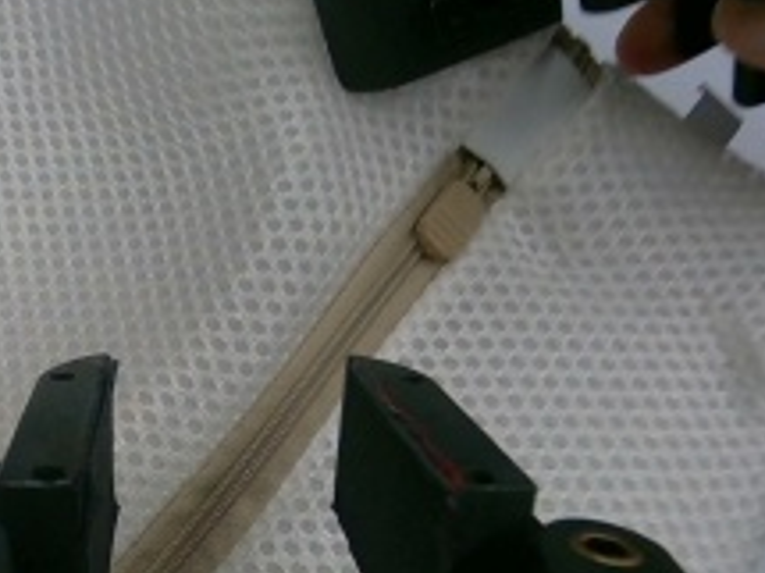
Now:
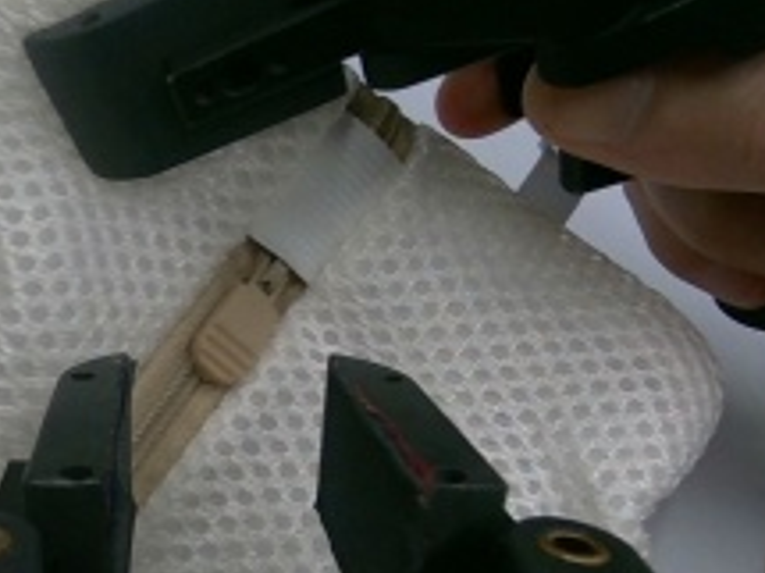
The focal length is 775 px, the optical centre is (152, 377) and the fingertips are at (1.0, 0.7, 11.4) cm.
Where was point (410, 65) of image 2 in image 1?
out of view
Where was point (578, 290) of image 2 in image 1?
[740, 194]
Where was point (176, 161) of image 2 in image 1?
[413, 77]
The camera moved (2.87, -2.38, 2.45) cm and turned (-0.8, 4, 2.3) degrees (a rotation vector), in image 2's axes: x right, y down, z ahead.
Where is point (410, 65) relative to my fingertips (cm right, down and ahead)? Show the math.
Match in image 1: out of view, so can't triangulate
Estimated depth: about 12.2 cm
Right of the camera = (x - centre x) * depth / focal length = (410 - 152) * 12.2 / 775 = 4.1 cm
Down from the camera = (y - centre y) * depth / focal length = (65 - 377) * 12.2 / 775 = -4.9 cm
Offset = (right, down, depth) - fingertips = (4.1, -4.9, 12.2) - (1.0, 0.7, 11.4) = (3.1, -5.6, 0.8) cm
Between the fingers? no
